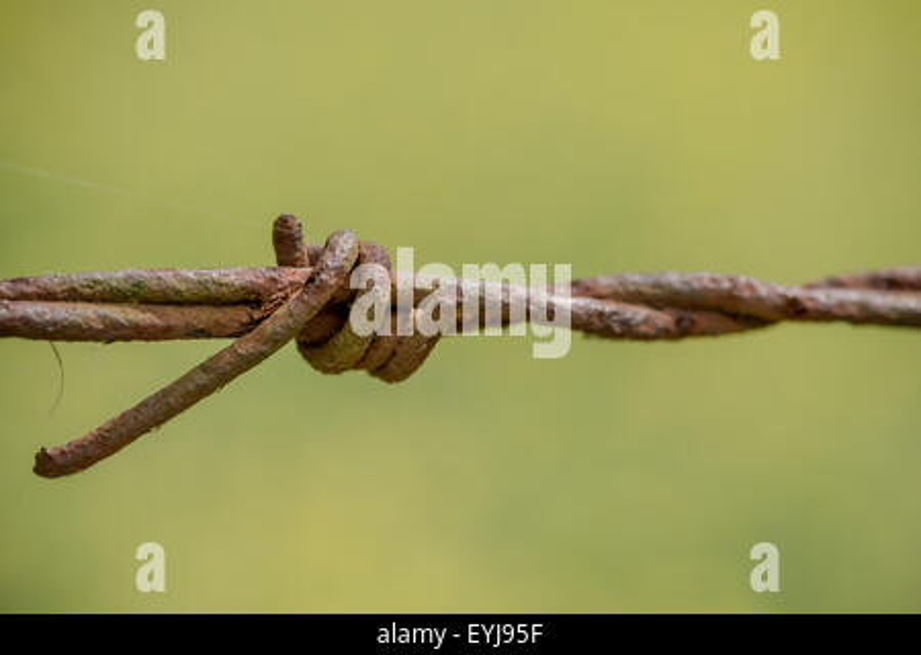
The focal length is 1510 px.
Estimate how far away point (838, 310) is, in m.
0.12
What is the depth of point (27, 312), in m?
0.10
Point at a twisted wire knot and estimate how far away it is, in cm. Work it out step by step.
Location: (336, 324)
Opposite edges: (275, 222), (402, 379)
Span in the image = √((402 - 275)² + (379 - 222)²) = 202 px
True span ≈ 1.4 cm
Depth = focal length × true span / span in the image = 1510 × 1.4 / 202 = 10.5 cm
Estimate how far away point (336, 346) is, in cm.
10.4
